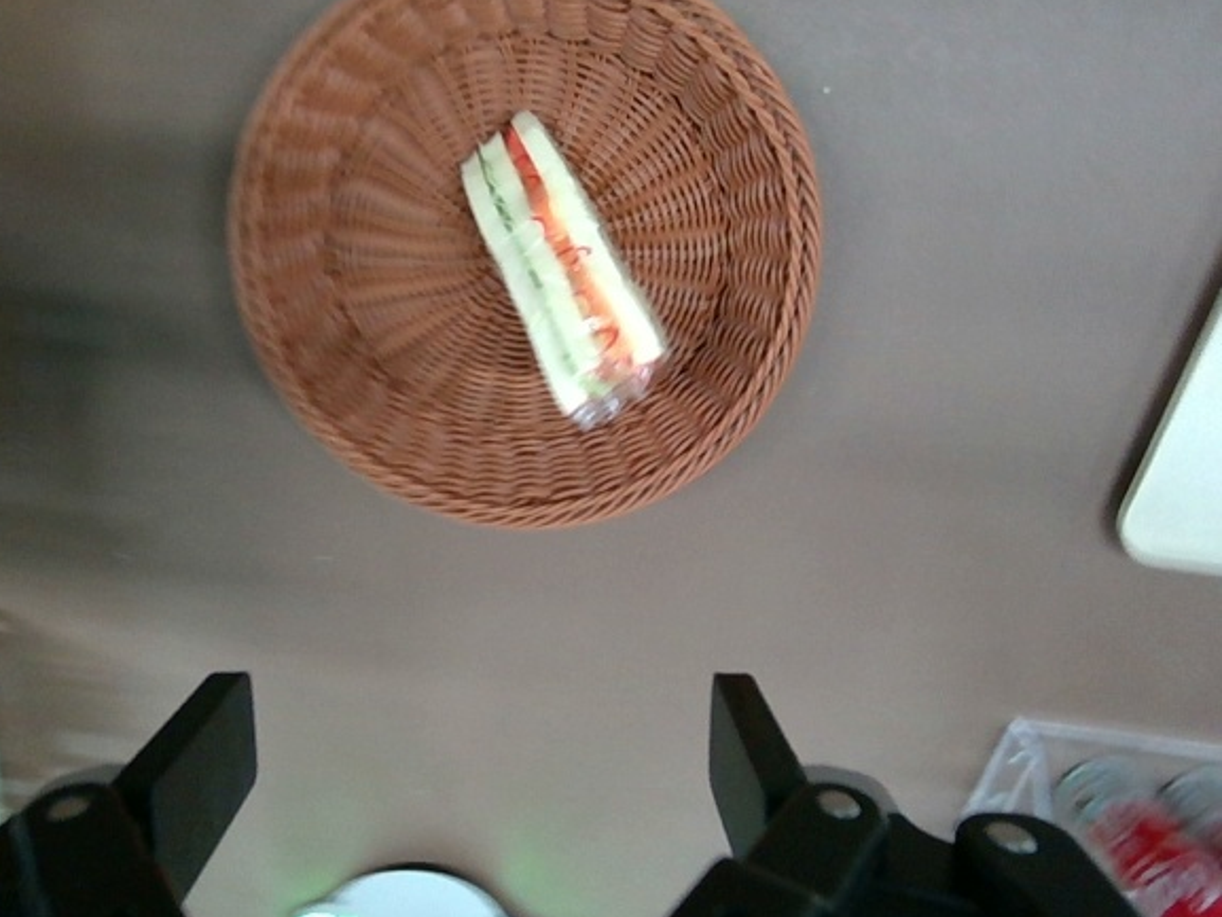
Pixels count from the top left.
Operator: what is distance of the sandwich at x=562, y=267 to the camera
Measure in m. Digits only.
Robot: 0.371
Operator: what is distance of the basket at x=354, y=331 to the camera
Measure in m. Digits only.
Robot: 0.467
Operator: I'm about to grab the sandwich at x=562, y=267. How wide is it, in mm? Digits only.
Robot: 52
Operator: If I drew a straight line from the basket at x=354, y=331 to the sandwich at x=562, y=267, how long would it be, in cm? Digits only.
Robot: 15.3
